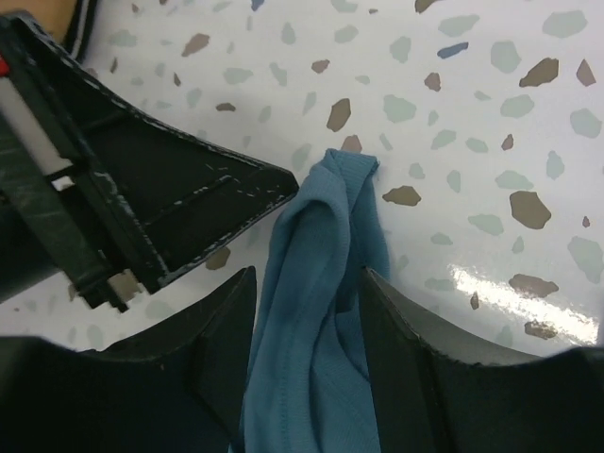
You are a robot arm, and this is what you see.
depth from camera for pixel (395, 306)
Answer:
4.0 in.
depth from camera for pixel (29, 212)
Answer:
4.1 in.
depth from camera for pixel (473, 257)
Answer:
7.4 in.
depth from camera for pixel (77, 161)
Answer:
4.5 in.
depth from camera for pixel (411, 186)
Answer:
7.9 in.
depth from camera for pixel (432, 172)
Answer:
7.8 in.
